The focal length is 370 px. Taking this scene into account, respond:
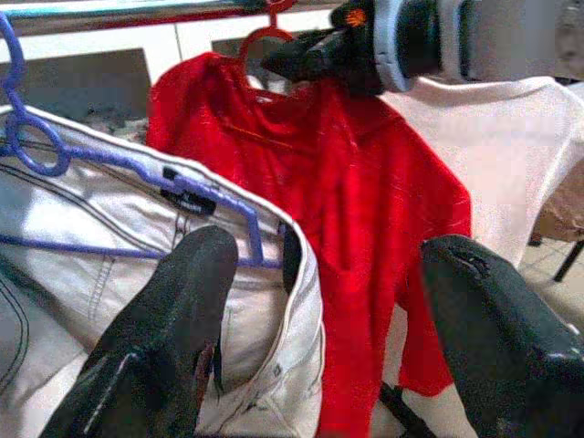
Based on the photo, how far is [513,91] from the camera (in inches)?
17.53

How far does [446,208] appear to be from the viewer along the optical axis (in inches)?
11.81

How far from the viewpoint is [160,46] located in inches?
24.46

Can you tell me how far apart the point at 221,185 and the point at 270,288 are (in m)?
0.078

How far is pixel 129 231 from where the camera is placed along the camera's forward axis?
10.92 inches

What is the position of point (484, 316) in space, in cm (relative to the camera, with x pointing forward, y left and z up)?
(7.0, -3.6, -1.8)

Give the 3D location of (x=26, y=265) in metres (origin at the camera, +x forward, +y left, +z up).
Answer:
(0.307, 0.224, -0.037)

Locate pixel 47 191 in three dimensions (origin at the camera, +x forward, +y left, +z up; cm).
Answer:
(27.0, 18.1, 2.2)

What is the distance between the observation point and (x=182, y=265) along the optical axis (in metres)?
0.079

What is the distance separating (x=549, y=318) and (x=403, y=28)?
217 mm

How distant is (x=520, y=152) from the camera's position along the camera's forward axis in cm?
49.3

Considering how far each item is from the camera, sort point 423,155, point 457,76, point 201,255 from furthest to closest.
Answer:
1. point 423,155
2. point 457,76
3. point 201,255

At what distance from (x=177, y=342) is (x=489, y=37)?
229 mm

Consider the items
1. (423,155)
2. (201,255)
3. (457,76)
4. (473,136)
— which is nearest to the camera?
(201,255)

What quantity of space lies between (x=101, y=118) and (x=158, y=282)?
0.794 metres

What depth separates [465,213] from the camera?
0.294 metres

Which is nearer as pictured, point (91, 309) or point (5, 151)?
point (5, 151)

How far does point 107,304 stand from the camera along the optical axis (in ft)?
1.051

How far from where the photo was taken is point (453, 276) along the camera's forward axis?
0.081 meters

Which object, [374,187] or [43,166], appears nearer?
[43,166]

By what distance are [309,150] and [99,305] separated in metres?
0.227

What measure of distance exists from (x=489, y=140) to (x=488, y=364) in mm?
485

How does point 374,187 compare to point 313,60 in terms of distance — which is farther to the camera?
point 374,187
